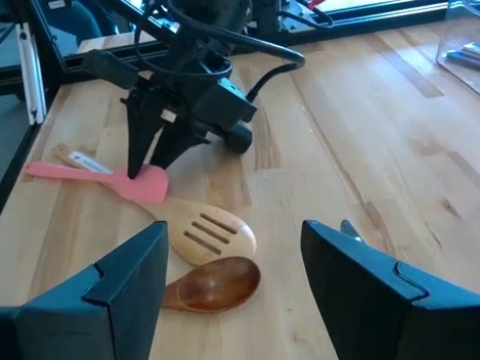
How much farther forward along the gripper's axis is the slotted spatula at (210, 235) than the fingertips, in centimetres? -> about 16.9cm
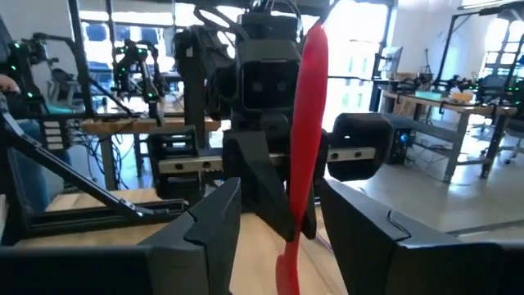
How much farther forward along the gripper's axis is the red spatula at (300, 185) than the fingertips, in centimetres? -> about 2.4cm
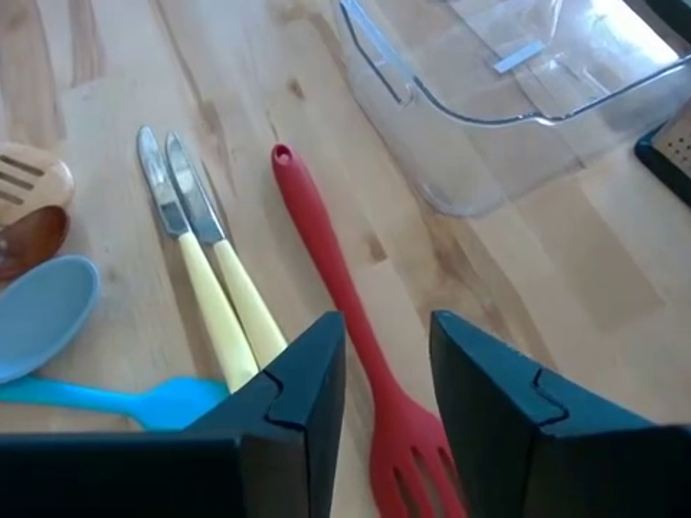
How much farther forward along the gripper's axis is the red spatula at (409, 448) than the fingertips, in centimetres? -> about 9.0cm
